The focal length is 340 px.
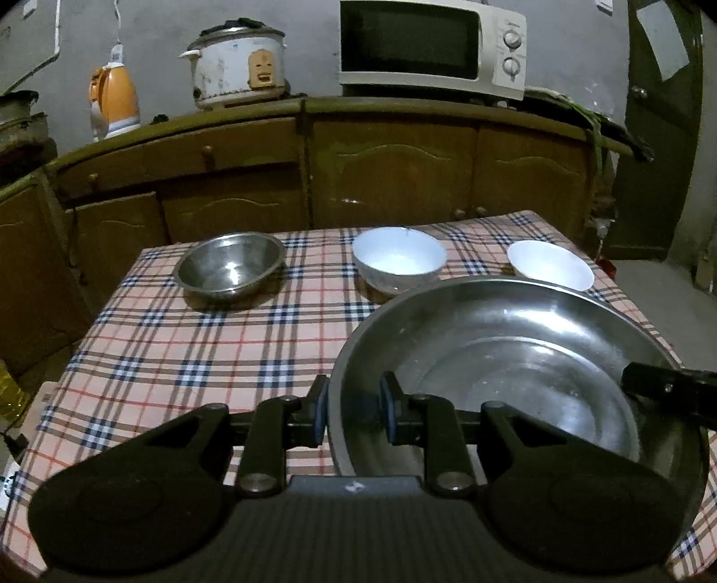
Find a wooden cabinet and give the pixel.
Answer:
(395, 179)

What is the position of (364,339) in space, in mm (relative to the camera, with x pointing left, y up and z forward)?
(-4, -17, 174)

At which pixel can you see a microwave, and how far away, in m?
(429,45), 0.570 m

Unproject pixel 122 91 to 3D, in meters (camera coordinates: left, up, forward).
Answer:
(0.650, 0.596, 0.607)

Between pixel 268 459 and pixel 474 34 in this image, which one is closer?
pixel 268 459

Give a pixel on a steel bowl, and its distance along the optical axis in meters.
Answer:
(231, 268), 0.494 meters

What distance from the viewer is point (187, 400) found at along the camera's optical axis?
1.030ft

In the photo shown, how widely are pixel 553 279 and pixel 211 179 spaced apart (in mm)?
726

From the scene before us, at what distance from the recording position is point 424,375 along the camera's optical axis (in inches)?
7.69

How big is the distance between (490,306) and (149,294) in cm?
48.8

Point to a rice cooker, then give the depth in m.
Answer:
[237, 67], 0.631 m

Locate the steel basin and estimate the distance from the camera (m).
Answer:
(529,358), 0.200 m

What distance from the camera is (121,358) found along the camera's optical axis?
34.9 centimetres

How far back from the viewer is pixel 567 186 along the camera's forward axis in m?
0.70

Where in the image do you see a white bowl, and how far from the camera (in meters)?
(398, 258), 0.482 meters

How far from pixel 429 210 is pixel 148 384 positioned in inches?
26.10

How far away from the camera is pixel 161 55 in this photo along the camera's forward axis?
0.79 meters

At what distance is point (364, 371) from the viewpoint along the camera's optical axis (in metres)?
0.17

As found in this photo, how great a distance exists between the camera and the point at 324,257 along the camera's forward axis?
0.53m

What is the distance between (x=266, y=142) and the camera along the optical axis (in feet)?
2.03

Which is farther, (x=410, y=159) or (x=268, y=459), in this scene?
(x=410, y=159)

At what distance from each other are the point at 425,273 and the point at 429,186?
0.40m

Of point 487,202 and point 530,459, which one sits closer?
point 530,459
